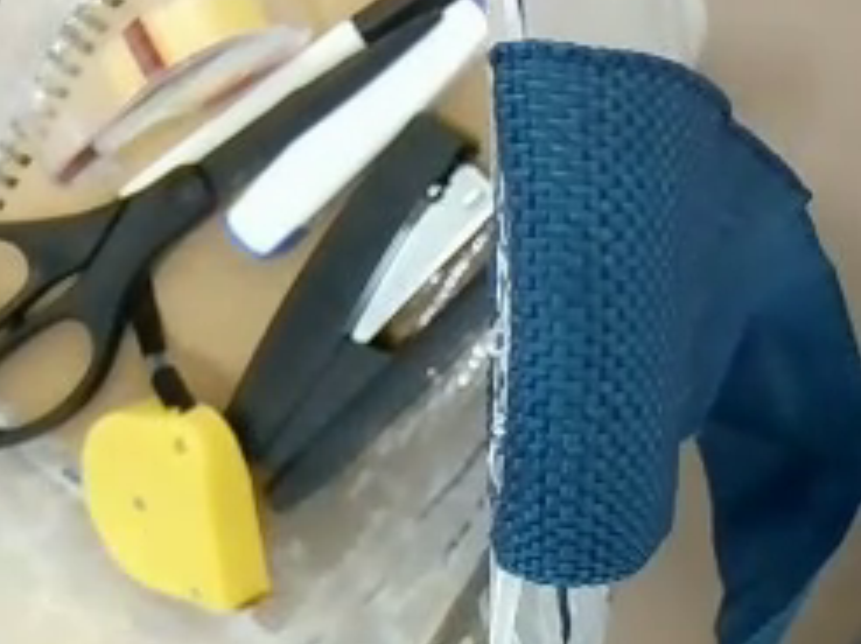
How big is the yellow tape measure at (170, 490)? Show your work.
Real size ≈ 5.8 cm
Edge pixels: (159, 406), (186, 600)
Size in pixels = √((186 - 159)² + (600 - 406)²) = 196 px
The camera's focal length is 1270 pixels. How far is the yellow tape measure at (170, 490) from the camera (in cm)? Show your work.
Distance from the camera = focal length × real size / size in pixels = 1270 × 5.8 / 196 = 37.6 cm
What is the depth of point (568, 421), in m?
0.108
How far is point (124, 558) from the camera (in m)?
0.376
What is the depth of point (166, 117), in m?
0.384
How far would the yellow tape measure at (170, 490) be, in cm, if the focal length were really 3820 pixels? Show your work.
Distance from the camera = focal length × real size / size in pixels = 3820 × 5.8 / 196 = 113.0 cm
